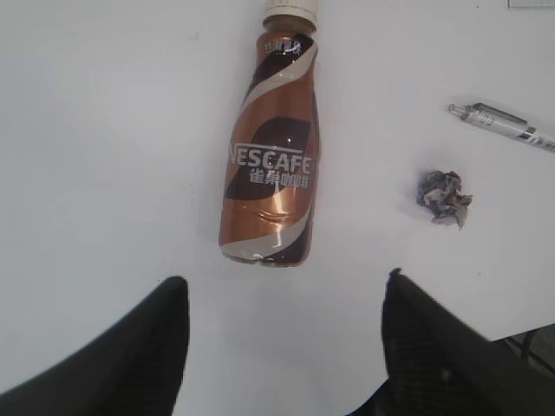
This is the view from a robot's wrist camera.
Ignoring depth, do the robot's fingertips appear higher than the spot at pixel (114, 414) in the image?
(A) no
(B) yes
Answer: B
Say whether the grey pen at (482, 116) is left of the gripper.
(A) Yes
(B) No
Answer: B
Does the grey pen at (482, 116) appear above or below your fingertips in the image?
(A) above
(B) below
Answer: A
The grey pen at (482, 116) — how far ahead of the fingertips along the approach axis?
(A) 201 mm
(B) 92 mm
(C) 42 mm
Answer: A
